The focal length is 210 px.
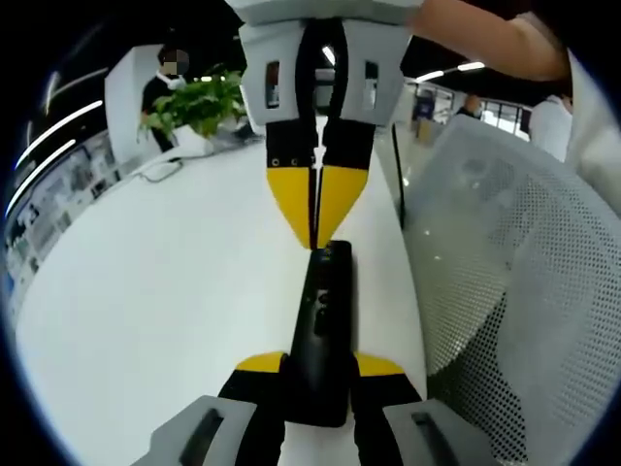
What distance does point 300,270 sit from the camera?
0.612 ft

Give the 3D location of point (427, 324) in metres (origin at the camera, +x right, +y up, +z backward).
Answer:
(0.088, -0.061, -0.145)

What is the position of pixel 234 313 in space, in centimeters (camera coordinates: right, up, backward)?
(-7.0, -5.1, -15.2)

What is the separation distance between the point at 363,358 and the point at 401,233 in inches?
6.57

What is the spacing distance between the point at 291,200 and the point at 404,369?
0.419 feet

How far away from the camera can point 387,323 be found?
0.143 m

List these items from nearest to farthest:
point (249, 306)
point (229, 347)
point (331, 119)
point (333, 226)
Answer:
point (331, 119) < point (333, 226) < point (229, 347) < point (249, 306)

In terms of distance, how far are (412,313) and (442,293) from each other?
0.119ft

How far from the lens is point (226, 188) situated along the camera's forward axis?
0.333 meters

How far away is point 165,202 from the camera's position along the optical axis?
31.8cm

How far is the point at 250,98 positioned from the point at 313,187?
0.181 feet

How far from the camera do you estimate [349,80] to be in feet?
0.221

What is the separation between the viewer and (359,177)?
0.088 meters

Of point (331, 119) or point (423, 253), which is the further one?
point (423, 253)

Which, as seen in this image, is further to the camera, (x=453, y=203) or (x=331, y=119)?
(x=453, y=203)

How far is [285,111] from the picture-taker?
0.246 feet

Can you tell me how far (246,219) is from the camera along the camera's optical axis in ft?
0.827

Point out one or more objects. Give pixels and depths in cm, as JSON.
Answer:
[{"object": "remote", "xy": [321, 336], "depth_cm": 12.1}, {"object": "leafy green plant", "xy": [198, 103], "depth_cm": 40.9}]
